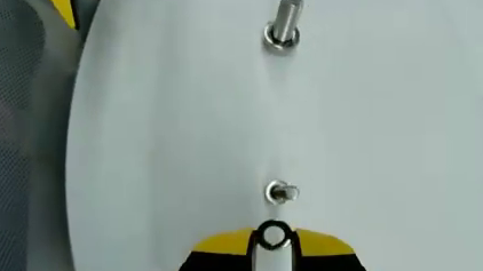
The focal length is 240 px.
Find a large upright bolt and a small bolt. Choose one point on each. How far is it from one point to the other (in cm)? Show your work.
Large upright bolt: pixel (284, 23), depth ≈ 19.5 cm
Small bolt: pixel (280, 190), depth ≈ 20.0 cm
Offset in the image plane ≈ 14.2 cm
Depth offset = 20.0 − 19.5 = 0.5 cm
Straight-line distance = √(offset in the image plane² + depth offset²) = √(14.2² + 0.5²) = 14.2 cm
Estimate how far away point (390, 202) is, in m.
0.211
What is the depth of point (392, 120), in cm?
23.4
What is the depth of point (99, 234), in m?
0.171
